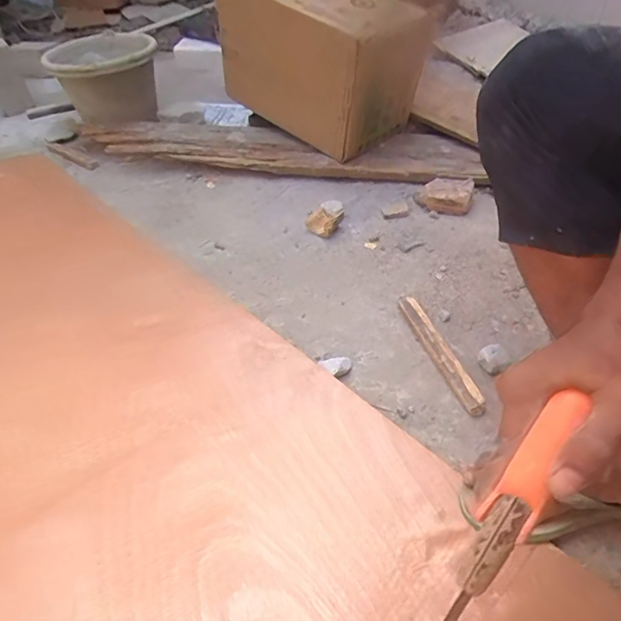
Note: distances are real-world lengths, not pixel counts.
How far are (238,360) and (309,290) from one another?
0.220m

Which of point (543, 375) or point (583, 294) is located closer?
point (543, 375)

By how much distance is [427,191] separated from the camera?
105.7 cm

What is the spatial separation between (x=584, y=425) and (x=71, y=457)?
532 mm

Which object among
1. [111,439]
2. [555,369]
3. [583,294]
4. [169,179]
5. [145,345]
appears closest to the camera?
[555,369]

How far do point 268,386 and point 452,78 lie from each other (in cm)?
108.4

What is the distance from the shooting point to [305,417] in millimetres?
668

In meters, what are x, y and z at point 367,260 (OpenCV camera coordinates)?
(0.111, -0.097, 0.956)

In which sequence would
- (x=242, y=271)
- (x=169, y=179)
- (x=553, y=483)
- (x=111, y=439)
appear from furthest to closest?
(x=169, y=179), (x=242, y=271), (x=111, y=439), (x=553, y=483)

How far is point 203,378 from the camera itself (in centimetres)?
71.0

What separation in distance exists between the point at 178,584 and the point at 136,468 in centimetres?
15.2

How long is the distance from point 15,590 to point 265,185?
3.072 feet

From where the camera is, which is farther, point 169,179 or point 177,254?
point 169,179

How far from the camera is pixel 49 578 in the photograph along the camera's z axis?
452 mm

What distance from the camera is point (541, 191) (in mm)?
475

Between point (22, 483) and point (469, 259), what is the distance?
790mm

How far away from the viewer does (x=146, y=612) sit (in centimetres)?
43.4

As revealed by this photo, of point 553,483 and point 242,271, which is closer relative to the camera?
point 553,483

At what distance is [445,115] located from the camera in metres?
1.264

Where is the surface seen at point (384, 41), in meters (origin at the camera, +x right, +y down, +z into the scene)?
(0.154, -0.564, 1.025)

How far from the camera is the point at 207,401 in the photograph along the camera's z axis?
67.3 centimetres

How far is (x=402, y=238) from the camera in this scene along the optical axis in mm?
998

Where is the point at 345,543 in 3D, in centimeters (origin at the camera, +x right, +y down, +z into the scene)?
(3.6, 24.1, 50.4)
